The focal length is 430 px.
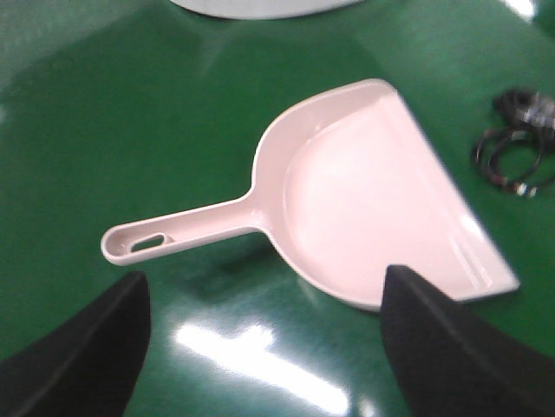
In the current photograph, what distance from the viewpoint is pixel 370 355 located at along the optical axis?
0.333 meters

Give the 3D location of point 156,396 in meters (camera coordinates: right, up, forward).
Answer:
(-0.093, -0.175, 0.364)

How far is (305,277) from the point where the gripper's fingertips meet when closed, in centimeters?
20.7

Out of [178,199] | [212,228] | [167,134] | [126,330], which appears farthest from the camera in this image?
[167,134]

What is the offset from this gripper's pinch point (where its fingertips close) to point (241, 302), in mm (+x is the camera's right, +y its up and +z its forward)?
(-23, -71, 261)

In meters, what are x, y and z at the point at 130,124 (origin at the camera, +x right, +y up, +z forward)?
(-0.167, 0.079, 0.528)

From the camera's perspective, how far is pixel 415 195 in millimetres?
384

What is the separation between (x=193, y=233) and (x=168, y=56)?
32.1cm

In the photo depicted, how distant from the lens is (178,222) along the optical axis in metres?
0.344

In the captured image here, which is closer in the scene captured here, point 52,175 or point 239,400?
point 239,400

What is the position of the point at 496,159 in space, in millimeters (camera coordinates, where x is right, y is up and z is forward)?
(204, 26, 385)

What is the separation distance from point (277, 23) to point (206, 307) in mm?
360

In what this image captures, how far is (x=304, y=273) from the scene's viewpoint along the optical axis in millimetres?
324

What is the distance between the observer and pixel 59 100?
0.585 meters

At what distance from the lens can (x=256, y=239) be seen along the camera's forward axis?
16.00 inches

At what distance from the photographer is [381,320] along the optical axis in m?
0.122

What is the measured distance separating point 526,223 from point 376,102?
0.176 m

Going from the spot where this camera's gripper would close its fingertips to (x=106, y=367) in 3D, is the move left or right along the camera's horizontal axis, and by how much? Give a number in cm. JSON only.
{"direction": "left", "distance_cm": 3.2}

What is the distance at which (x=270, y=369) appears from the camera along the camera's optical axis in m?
0.349

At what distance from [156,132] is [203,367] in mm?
273

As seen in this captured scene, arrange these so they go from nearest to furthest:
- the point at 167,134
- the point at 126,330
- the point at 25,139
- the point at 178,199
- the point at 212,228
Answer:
1. the point at 126,330
2. the point at 212,228
3. the point at 178,199
4. the point at 167,134
5. the point at 25,139

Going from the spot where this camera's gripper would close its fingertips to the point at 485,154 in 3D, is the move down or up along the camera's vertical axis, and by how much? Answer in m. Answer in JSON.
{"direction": "up", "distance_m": 0.062}

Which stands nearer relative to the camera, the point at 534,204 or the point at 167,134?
the point at 534,204

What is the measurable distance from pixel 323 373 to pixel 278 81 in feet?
1.036

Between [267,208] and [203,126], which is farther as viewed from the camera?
[203,126]

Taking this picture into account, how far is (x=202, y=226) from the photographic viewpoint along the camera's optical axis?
343mm

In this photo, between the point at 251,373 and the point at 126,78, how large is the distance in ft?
1.339
